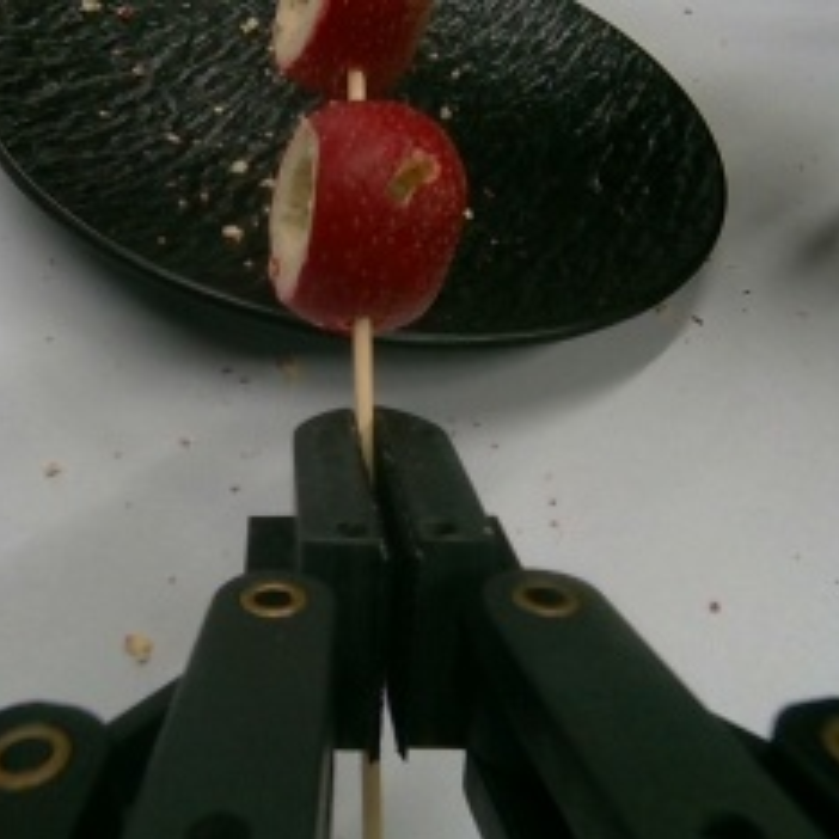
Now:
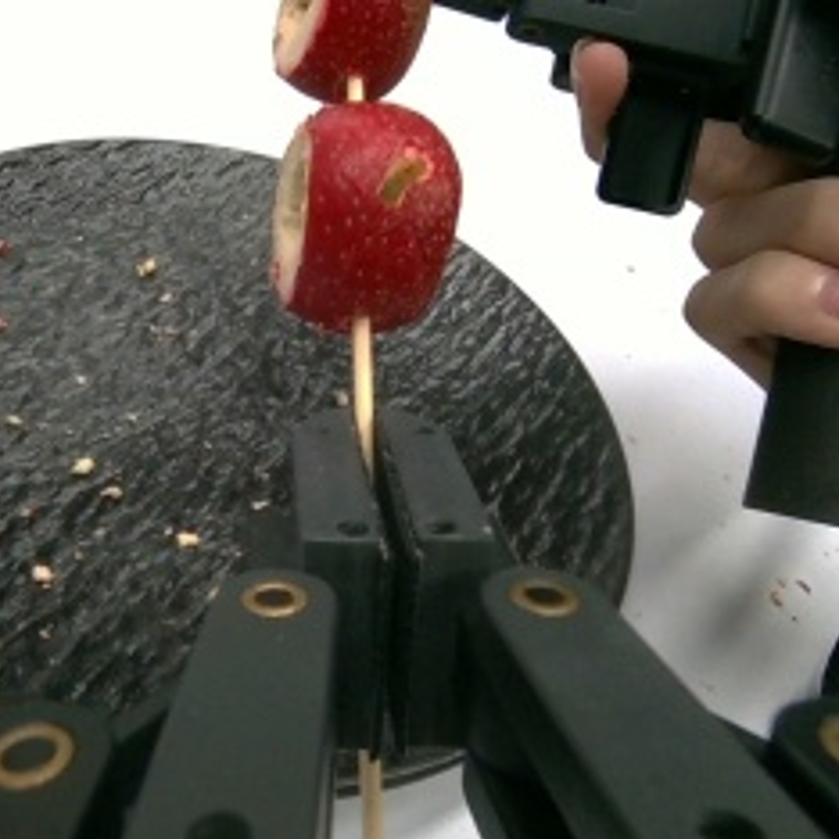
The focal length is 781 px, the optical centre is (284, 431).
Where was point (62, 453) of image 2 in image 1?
[221, 159]
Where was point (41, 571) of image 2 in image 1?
[230, 230]
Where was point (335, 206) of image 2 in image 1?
moved
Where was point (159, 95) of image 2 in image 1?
out of view
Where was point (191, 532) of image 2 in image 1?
hidden
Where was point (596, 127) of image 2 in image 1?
moved
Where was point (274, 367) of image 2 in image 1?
hidden
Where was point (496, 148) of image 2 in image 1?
out of view
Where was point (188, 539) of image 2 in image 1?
hidden
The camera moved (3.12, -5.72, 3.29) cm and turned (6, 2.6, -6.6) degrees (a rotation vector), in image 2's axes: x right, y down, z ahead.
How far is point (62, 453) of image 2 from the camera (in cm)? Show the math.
Same point in image 1: (221, 159)
Lens distortion: small
Corrected for the turn = (221, 159) rotated by (-6, -2.6, 6.6) degrees = (214, 240)
Shift in y = 240 - 453 = -213 px
Pixels from centre = 240 - 431 = -191 px
Depth = (focal length * move down - pixels from centre * move ahead) / shift = (781 * (-5.72) - (-191) * 3.29) / (-213) = (-4467.32 - (-628.39)) / (-213) = -3838.93 / (-213) = 18.0 cm
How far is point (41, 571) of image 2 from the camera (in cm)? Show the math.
Same point in image 1: (230, 230)
Lens distortion: small
Corrected for the turn = (230, 230) rotated by (-6, -2.6, 6.6) degrees = (214, 308)
Shift in y = 308 - 571 = -263 px
Pixels from centre = 308 - 431 = -123 px
Depth = (focal length * move down - pixels from centre * move ahead) / shift = (781 * (-5.72) - (-123) * 3.29) / (-263) = (-4467.32 - (-404.67)) / (-263) = -4062.65 / (-263) = 15.4 cm
